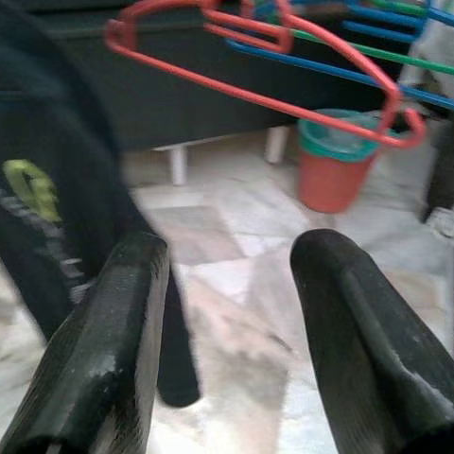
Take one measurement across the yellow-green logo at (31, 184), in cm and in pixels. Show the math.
Physical size ≈ 5.9 cm
Endpoints: (7, 160), (57, 210)
Size in pixels = √((57 − 7)² + (210 − 160)²) = 71 px
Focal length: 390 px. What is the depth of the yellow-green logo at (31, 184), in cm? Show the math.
Depth = focal length × physical size ÷ size in pixels = 390 × 5.9 ÷ 71 = 32.4 cm
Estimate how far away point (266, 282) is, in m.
1.086
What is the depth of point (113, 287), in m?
0.068
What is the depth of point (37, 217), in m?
0.366
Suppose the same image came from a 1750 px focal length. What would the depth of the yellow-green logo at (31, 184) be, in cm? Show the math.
Depth = focal length × physical size ÷ size in pixels = 1750 × 5.9 ÷ 71 = 145.4 cm
